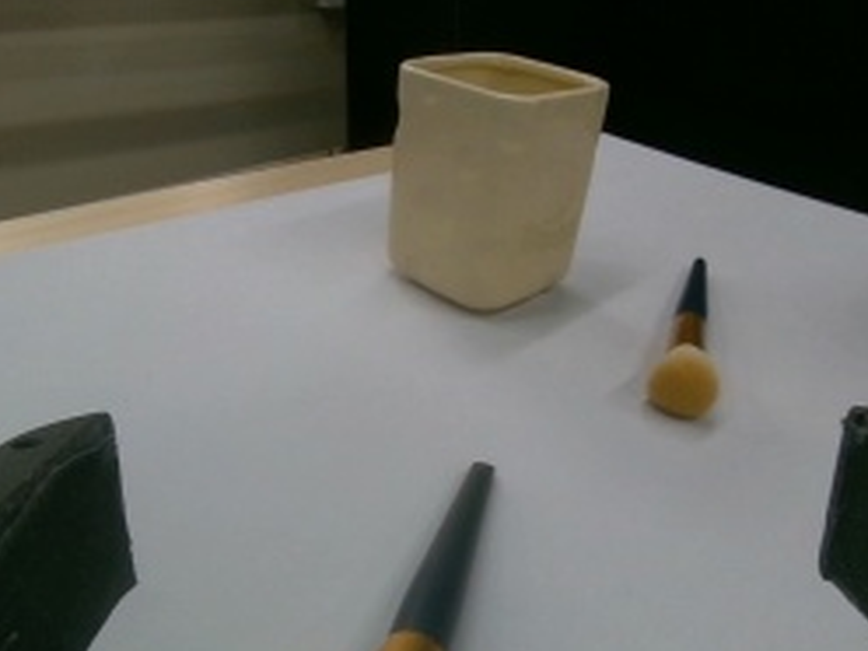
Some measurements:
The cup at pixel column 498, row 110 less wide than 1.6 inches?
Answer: no
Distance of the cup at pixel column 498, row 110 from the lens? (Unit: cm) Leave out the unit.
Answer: 32.6
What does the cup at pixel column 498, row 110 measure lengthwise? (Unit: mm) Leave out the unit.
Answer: 136
